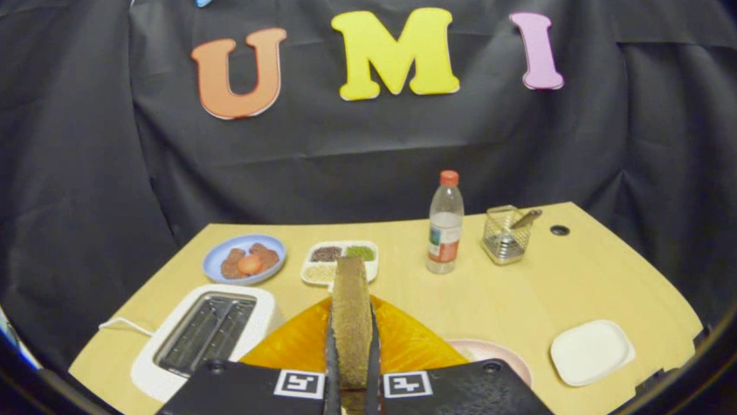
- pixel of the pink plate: <490, 350>
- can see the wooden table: yes
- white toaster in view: yes
